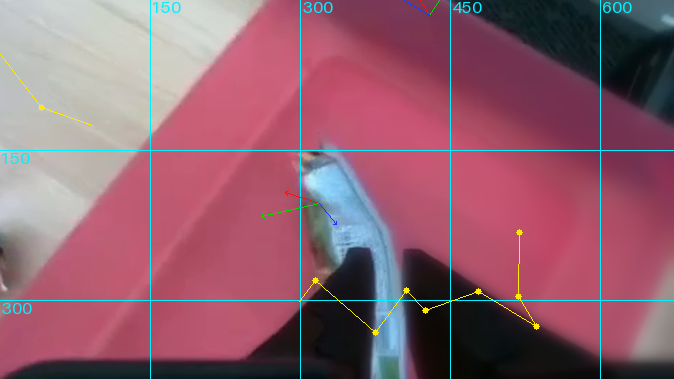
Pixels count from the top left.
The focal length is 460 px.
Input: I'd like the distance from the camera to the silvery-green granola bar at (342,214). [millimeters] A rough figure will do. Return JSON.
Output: {"result_mm": 208}
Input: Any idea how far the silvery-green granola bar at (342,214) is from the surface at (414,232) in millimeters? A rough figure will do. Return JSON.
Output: {"result_mm": 43}
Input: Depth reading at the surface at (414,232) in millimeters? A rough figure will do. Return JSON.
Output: {"result_mm": 229}
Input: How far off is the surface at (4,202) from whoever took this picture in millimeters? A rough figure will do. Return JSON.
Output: {"result_mm": 228}
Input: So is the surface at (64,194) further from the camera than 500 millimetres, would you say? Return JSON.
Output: {"result": false}
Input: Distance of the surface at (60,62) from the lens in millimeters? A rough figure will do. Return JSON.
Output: {"result_mm": 249}
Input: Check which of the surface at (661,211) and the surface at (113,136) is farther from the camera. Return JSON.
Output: {"result": "surface at (113,136)"}
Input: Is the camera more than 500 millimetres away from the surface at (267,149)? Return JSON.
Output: {"result": false}
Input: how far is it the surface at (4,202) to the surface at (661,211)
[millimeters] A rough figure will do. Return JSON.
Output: {"result_mm": 311}
